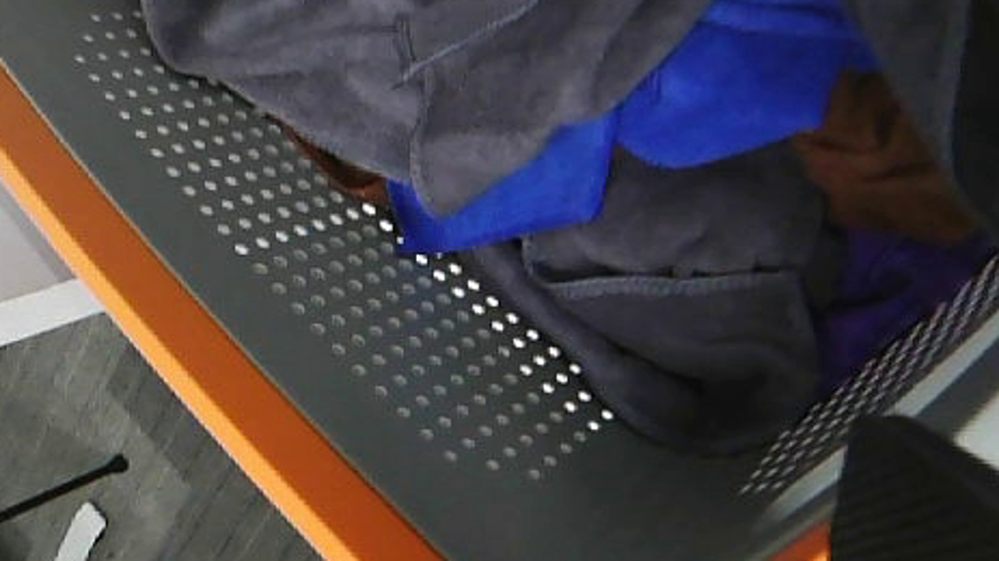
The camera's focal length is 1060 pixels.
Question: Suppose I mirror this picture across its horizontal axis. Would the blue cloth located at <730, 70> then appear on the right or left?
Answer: right

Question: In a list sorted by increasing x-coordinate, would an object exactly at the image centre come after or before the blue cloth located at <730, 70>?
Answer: before

